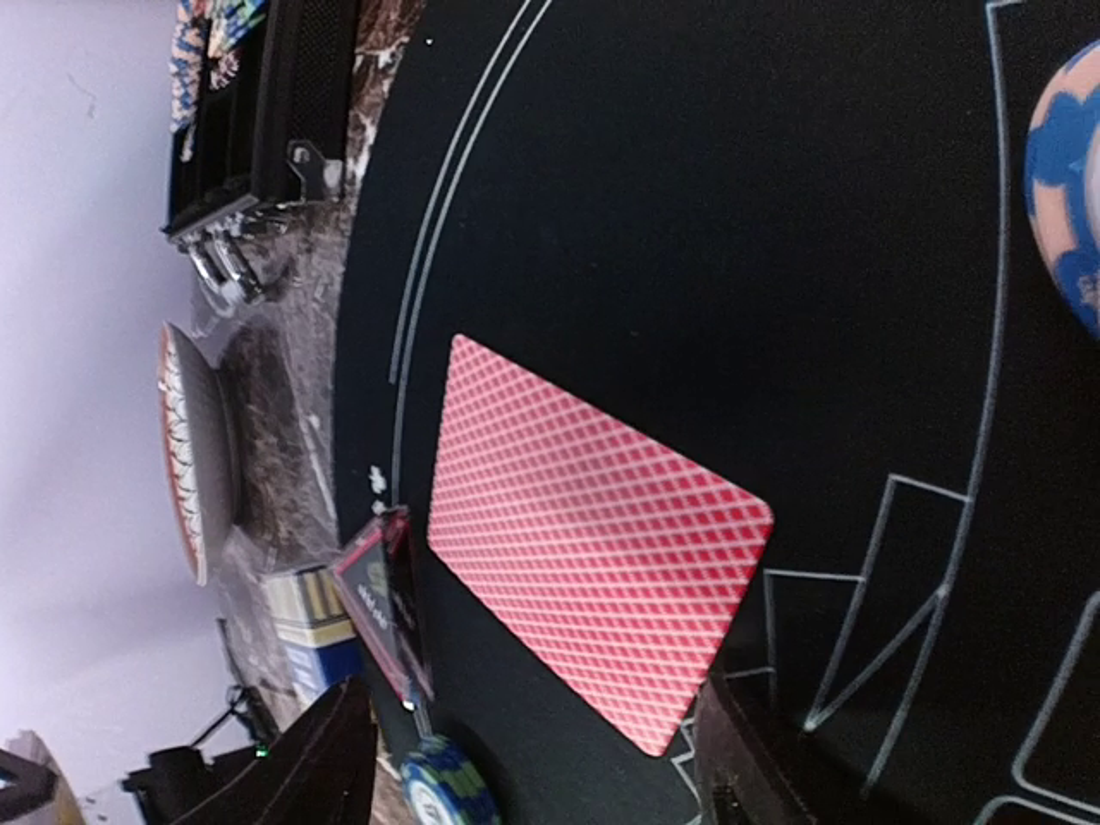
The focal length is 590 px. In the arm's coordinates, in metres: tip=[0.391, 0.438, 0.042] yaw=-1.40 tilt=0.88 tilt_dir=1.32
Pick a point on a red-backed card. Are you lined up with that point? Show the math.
Red-backed card: at (609, 549)
Where the gripper would land if lowered vertically: (628, 662)
Offset right in the image: about -0.006 m
Offset up in the image: about 0.023 m
Image right, in the arm's axes = (cos(yaw), sin(yaw)) = (cos(-1.40), sin(-1.40)) = (0.170, -0.985)
Image up, in the arm's axes = (-sin(yaw), cos(yaw)) = (0.985, 0.170)
Move = offset right * image right + offset up * image up = -0.006 * (0.170, -0.985) + 0.023 * (0.985, 0.170) = (0.022, 0.010) m
Goal = tip + move = (0.391, 0.438) + (0.022, 0.010) = (0.413, 0.448) m
Length of the move = sqrt(0.022^2 + 0.010^2) = 0.024 m
Lined up (within 0.02 m)? 0.024 >= 0.02, so no
